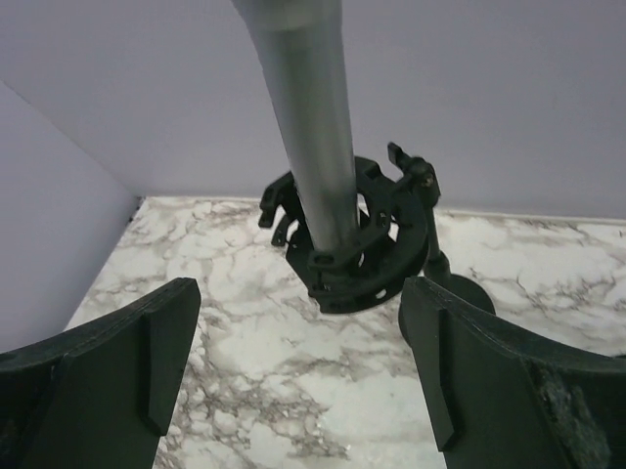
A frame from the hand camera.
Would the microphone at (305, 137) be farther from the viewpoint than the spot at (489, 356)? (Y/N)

Y

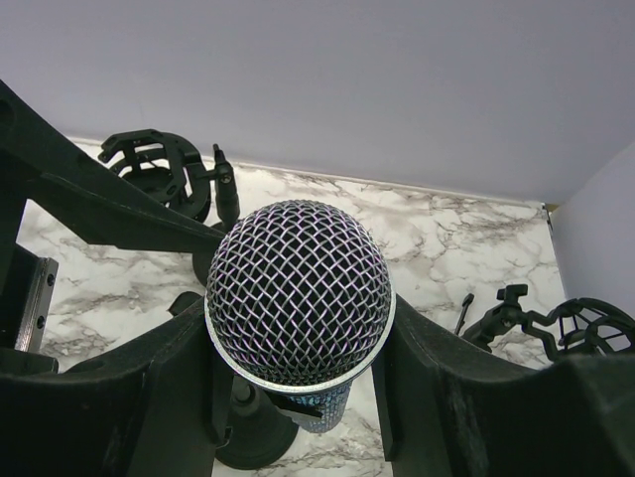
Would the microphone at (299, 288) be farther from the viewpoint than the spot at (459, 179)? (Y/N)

N

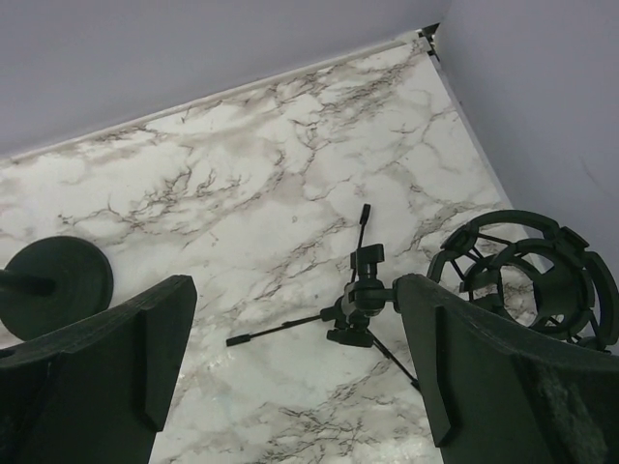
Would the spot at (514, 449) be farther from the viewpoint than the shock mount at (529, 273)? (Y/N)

N

